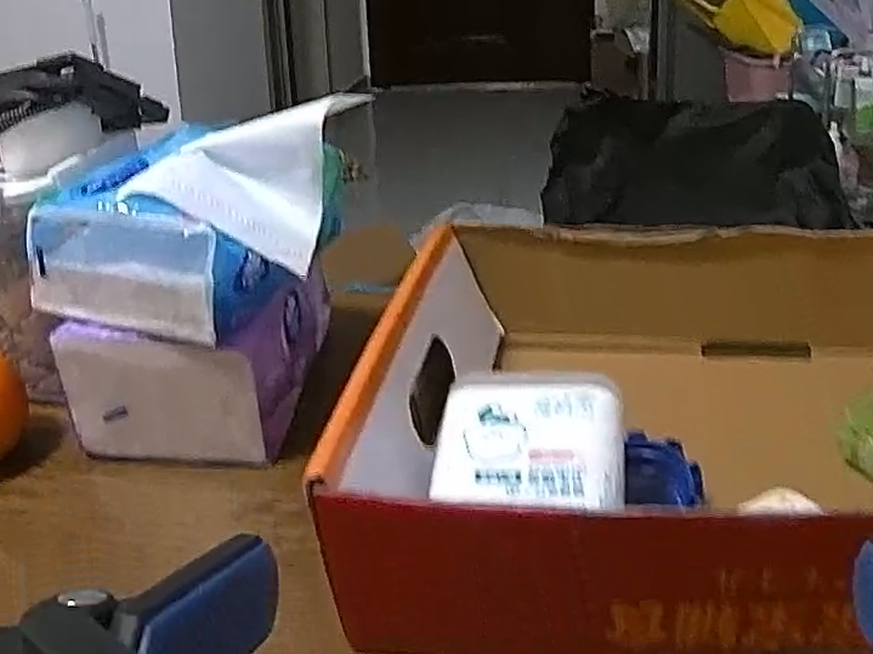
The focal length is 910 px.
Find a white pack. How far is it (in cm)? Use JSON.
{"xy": [529, 438], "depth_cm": 29.7}
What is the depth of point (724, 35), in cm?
255.3
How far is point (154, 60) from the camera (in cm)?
239.9
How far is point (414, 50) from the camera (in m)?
4.531
